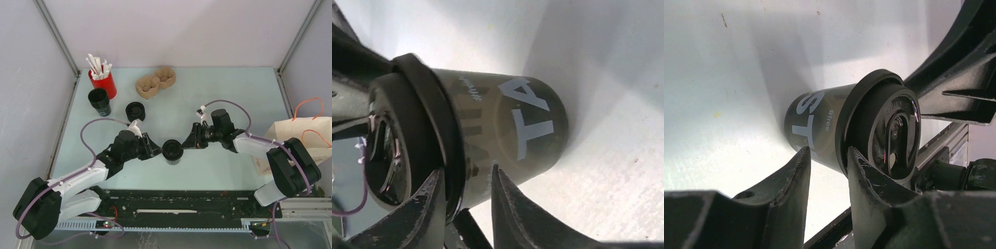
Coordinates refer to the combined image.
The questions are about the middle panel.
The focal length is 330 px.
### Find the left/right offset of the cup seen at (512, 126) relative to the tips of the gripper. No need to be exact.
Right by 0.02 m.

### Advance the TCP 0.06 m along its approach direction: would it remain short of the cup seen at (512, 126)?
No.

